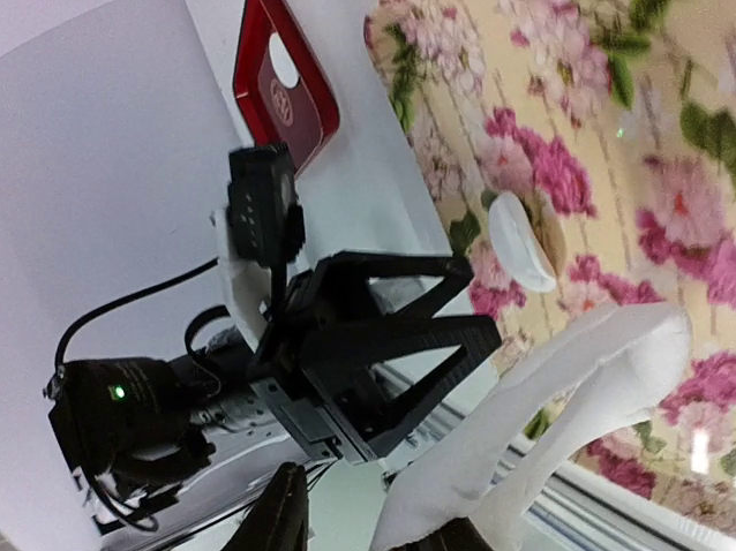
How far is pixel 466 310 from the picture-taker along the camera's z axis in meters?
0.278

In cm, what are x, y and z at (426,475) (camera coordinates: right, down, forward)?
(1.3, 4.5, 8.1)

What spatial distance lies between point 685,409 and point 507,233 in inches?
4.97

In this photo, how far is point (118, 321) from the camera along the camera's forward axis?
618 mm

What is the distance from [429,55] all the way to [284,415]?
0.190 meters

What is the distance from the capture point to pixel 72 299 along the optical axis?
575 millimetres

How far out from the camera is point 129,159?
59.3 cm

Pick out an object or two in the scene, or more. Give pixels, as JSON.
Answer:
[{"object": "dough sheet", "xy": [575, 379]}]

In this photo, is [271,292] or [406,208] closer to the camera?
[271,292]

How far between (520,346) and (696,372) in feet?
0.397

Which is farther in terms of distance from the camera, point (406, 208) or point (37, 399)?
point (37, 399)

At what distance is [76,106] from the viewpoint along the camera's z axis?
0.532 meters

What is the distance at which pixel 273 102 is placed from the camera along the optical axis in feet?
1.378

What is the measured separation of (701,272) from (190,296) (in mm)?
718

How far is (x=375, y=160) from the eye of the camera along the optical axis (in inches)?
11.65

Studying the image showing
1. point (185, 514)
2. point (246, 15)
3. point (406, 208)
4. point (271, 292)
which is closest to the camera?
point (271, 292)

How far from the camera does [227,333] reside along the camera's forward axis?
0.706ft

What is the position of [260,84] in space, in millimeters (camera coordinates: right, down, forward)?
(-131, -235, 437)
